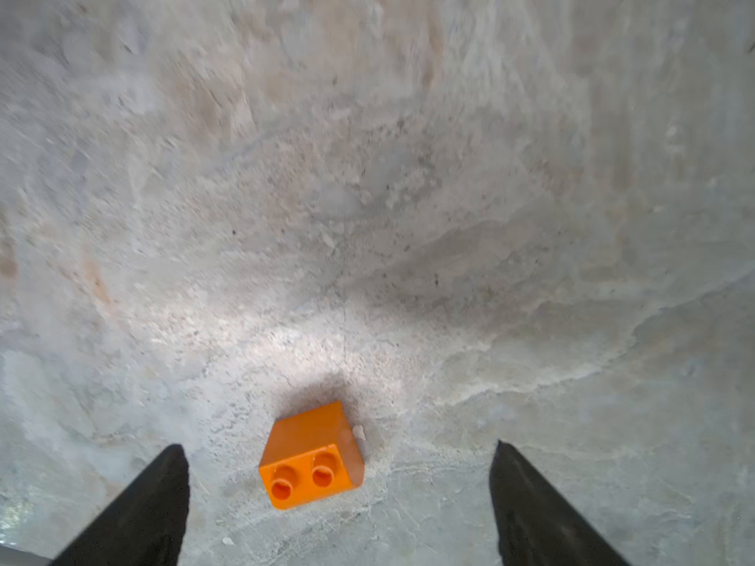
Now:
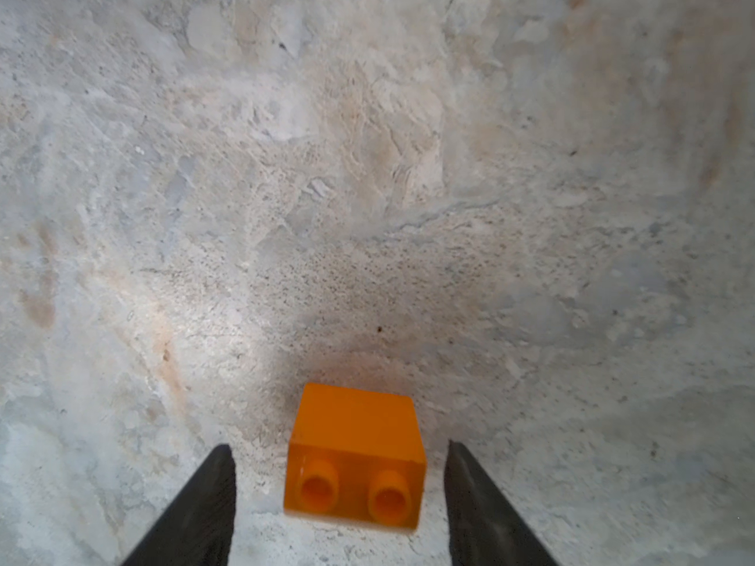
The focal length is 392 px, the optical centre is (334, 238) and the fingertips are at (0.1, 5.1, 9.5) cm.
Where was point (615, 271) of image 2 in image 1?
[381, 158]
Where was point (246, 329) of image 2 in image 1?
[145, 251]
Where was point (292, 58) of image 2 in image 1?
[136, 56]
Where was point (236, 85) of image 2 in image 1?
[104, 82]
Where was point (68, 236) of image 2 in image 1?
[15, 211]
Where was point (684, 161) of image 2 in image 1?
[409, 72]
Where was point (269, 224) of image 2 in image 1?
[145, 174]
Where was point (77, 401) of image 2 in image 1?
[44, 326]
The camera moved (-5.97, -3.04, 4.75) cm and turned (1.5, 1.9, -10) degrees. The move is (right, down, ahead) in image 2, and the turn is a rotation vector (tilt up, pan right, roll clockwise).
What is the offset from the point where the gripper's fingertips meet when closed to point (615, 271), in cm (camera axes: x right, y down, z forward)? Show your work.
In image 1: (381, 158)
Lens distortion: small
Without the rotation = (381, 158) rotated by (-1.5, -1.9, 10) degrees = (380, 177)
Shift in x = 380 − 615 = -235 px
Pixels from centre = 380 − 334 = 46 px
Depth = (focal length × move right − pixels from centre × move ahead) ÷ shift = (392 × (-5.97) − 46 × 4.75) ÷ (-235) = (-2340.24 − 218.5) ÷ (-235) = -2558.74 ÷ (-235) = 10.9 cm
Right of the camera = (x − centre x) × depth ÷ focal length = (615 − 334) × 10.9 ÷ 392 = 7.8 cm
Down from the camera = (y − centre y) × depth ÷ focal length = (271 − 238) × 10.9 ÷ 392 = 0.9 cm
Offset = (right, down, depth) − fingertips = (7.8, 0.9, 10.9) − (0.1, 5.1, 9.5) = (7.7, -4.2, 1.4) cm
Would closing now pinch that exact spot? no
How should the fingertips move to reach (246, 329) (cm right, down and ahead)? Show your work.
In image 1: (145, 251)
Lens distortion: small
Without the rotation = (145, 251) rotated by (-1.5, -1.9, 10) degrees = (128, 227)
Shift in x = 128 − 246 = -118 px
Pixels from centre = 128 − 334 = -206 px
Depth = (focal length × move right − pixels from centre × move ahead) ÷ shift = (392 × (-5.97) − (-206) × 4.75) ÷ (-118) = (-2340.24 − (-978.5)) ÷ (-118) = -1361.74 ÷ (-118) = 11.5 cm
Right of the camera ≈ -2.6 cm
Down from the camera ≈ 2.5 cm
Offset = (right, down, depth) − fingertips = (-2.6, 2.5, 11.5) − (0.1, 5.1, 9.5) = (-2.7, -2.6, 2.0) cm
Would closing now pinch that exact spot? no
